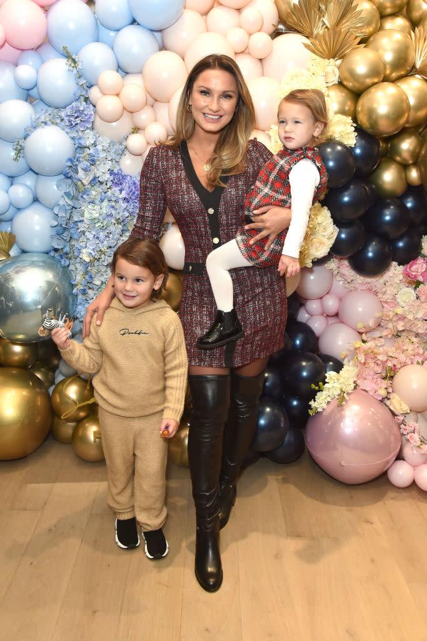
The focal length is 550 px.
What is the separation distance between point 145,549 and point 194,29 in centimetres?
223

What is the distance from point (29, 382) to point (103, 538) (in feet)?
2.85

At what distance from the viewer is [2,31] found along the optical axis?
244 centimetres

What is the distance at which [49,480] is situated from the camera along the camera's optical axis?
2.56 m

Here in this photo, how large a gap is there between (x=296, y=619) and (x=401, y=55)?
90.1 inches

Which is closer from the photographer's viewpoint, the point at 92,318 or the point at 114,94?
the point at 92,318

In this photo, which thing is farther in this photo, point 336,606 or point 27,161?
point 27,161

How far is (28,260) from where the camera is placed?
2.52m

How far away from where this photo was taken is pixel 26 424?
259 cm

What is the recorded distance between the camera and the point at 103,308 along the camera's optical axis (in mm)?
1980

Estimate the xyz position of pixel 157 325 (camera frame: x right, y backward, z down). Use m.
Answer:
(-0.20, -1.94, 0.02)

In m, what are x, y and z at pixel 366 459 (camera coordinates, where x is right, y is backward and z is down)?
(0.66, -2.39, 0.60)

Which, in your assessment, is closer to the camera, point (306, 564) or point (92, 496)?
point (306, 564)

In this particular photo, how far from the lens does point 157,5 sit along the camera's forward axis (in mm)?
2363

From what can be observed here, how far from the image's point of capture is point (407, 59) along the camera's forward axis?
2.42 m

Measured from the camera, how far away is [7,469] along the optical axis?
104 inches

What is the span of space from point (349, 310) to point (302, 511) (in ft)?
3.30

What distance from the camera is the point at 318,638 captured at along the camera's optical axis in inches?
70.9

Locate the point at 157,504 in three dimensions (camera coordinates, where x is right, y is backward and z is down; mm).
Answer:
(-215, -2131, 707)

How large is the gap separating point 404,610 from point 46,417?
5.78ft

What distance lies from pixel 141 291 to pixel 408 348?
1.46 metres
